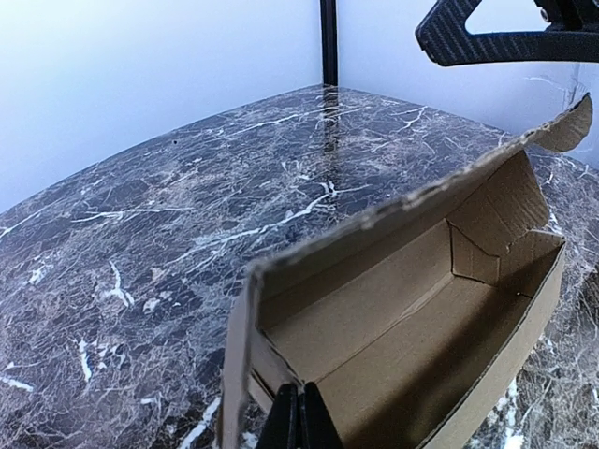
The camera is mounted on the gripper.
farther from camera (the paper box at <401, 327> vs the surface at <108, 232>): the surface at <108, 232>
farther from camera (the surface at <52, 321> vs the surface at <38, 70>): the surface at <38, 70>
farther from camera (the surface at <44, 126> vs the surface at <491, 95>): the surface at <491, 95>
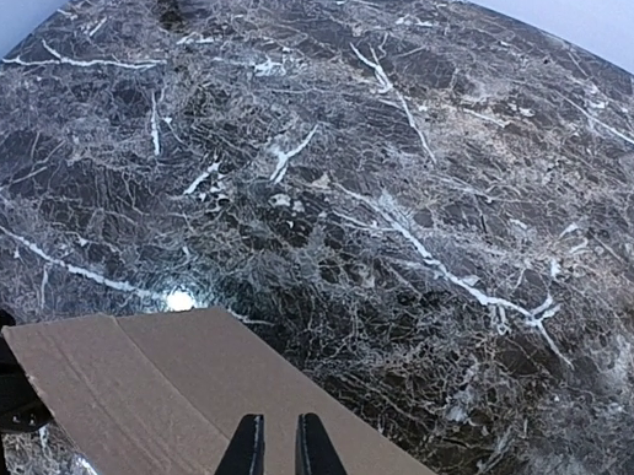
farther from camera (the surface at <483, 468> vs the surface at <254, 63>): the surface at <254, 63>
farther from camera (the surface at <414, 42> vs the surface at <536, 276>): the surface at <414, 42>
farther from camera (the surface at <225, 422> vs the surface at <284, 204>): the surface at <284, 204>
